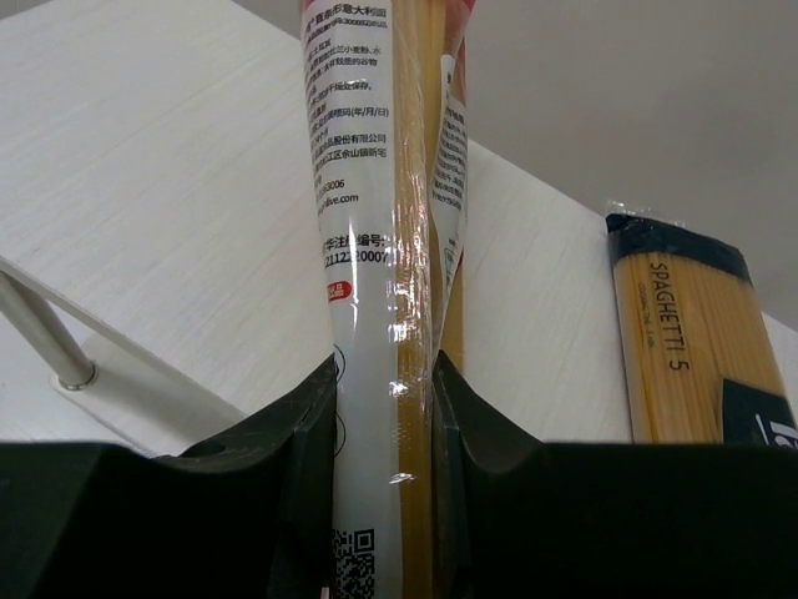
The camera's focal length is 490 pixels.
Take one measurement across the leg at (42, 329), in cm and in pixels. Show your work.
Physical size ≈ 2.7 cm
Edges: (29, 341), (57, 317)
Size in the image = sqrt((57 - 29)^2 + (341 - 317)^2) = 37 px
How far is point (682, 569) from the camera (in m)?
0.029
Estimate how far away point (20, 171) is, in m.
0.194
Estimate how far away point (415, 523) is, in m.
0.105
